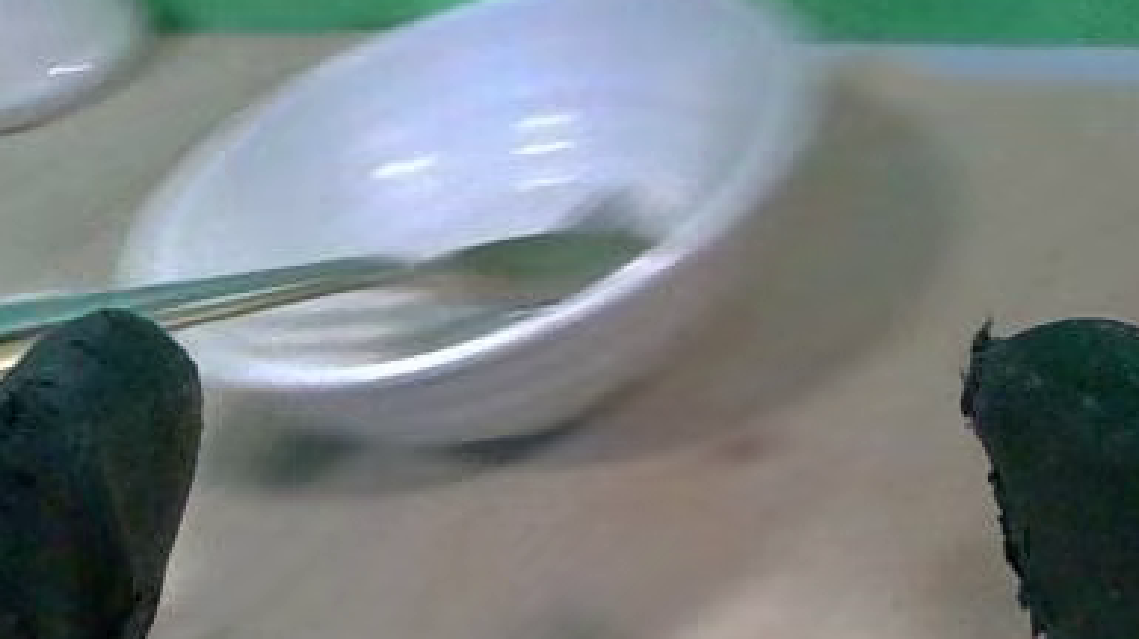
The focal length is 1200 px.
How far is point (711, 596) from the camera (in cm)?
21.5
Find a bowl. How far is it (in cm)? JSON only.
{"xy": [658, 102], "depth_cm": 28.8}
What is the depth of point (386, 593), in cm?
24.0
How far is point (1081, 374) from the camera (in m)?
0.08
